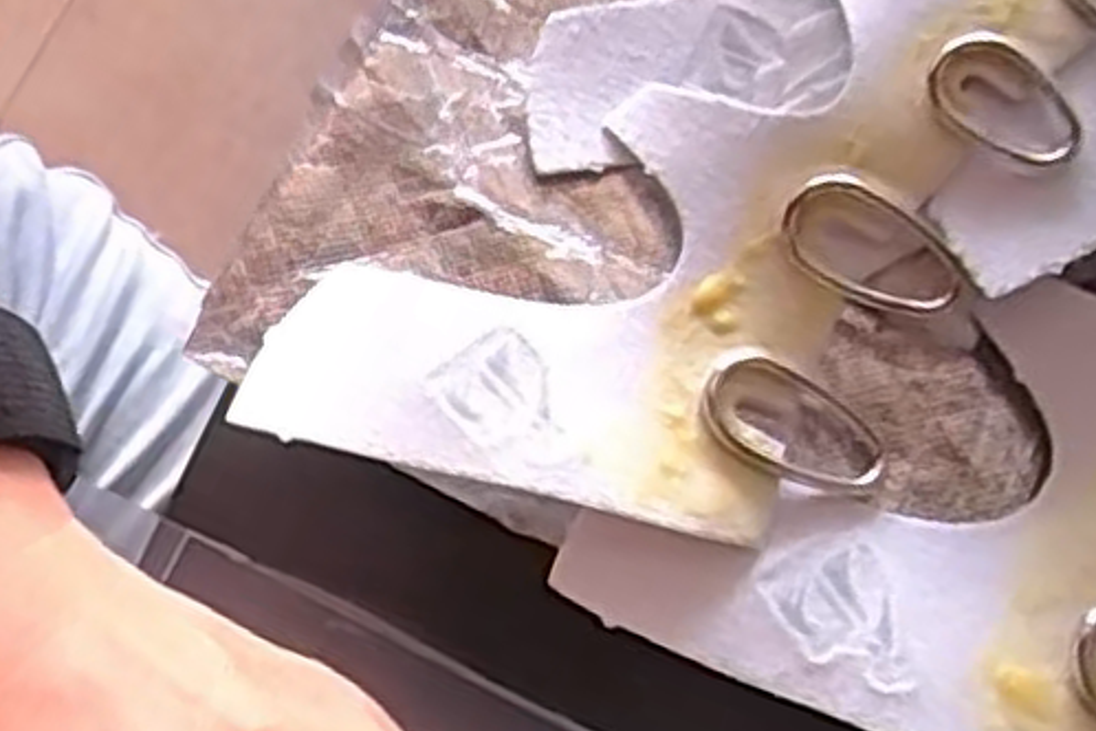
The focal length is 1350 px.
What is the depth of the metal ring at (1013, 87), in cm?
24.8
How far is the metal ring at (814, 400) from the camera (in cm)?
23.9
